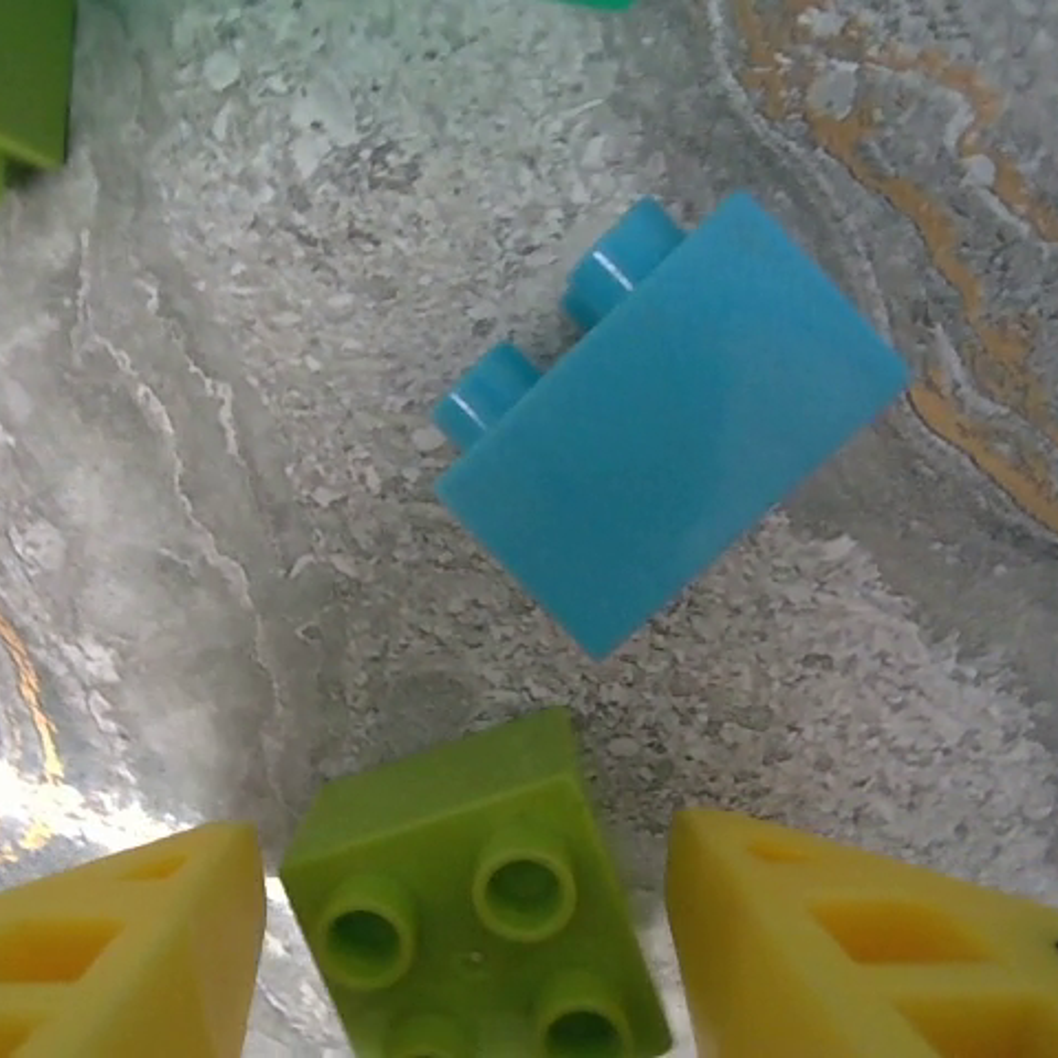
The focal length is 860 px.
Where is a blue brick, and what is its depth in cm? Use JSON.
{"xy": [724, 373], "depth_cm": 6.3}
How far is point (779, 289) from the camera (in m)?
0.06
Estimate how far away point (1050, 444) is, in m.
0.09
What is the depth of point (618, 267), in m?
0.07
